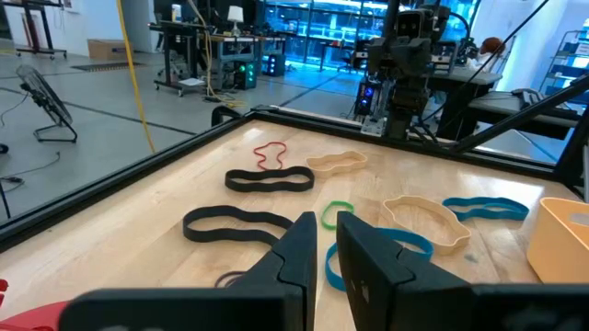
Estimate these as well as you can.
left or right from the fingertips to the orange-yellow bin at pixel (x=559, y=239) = right
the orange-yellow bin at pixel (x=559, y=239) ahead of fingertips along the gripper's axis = 17.6 cm
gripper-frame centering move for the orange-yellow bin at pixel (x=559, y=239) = right by 27.0 cm / down by 12.4 cm
